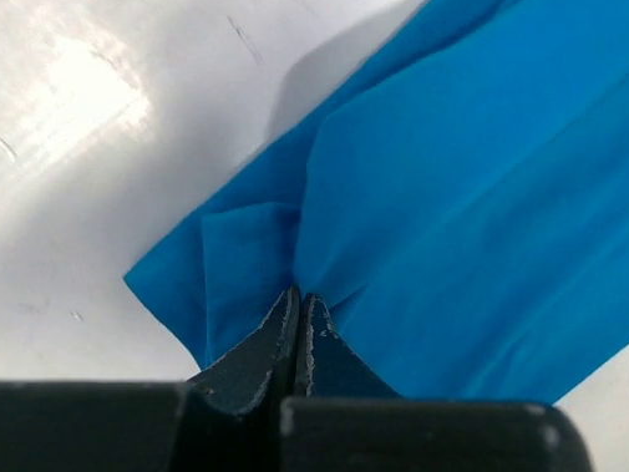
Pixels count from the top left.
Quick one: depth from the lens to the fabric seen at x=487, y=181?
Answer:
Roughly 170 millimetres.
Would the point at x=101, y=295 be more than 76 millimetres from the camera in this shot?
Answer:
Yes.
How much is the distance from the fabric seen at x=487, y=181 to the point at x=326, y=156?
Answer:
Roughly 58 millimetres.
